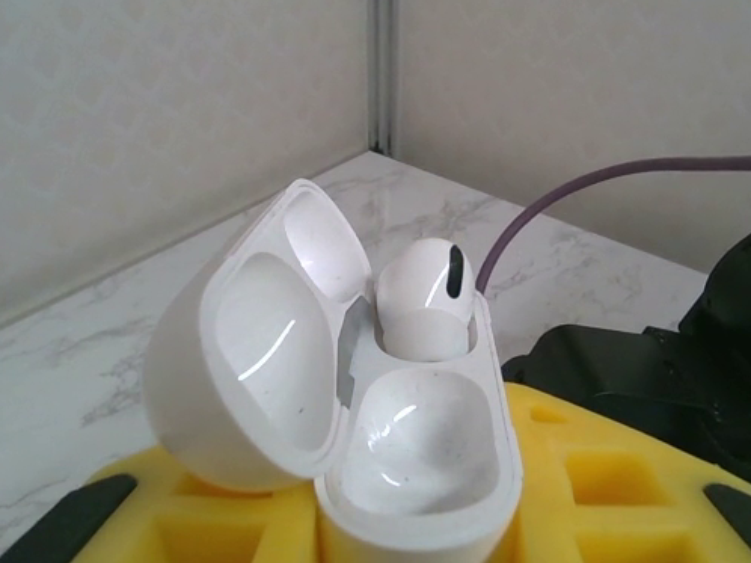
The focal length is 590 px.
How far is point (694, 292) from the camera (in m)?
0.651
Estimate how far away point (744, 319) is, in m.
0.223
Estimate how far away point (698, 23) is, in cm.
64.4
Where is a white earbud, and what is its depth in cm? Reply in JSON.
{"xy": [426, 298], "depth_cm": 8.2}
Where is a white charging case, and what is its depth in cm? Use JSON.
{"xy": [409, 464], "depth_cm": 6.2}
